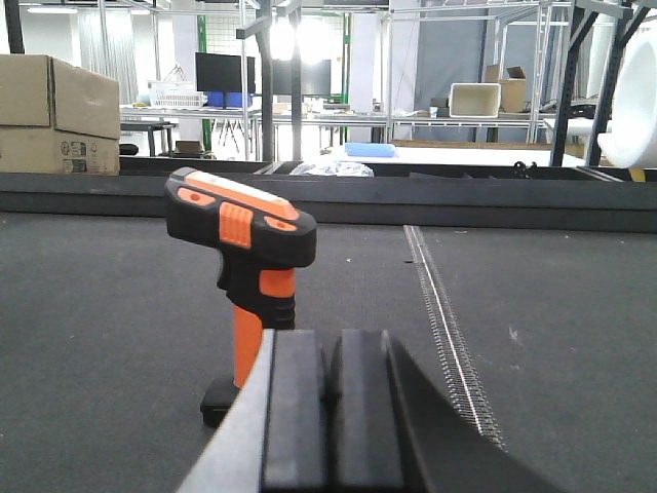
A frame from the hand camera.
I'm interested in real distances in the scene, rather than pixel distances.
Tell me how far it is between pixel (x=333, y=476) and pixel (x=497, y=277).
Approx. 64.8 centimetres.
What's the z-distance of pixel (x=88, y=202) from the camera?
Approx. 97.6 centimetres.
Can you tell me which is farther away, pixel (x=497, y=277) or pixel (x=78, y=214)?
Pixel (x=78, y=214).
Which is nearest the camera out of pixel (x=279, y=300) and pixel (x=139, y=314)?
Pixel (x=279, y=300).
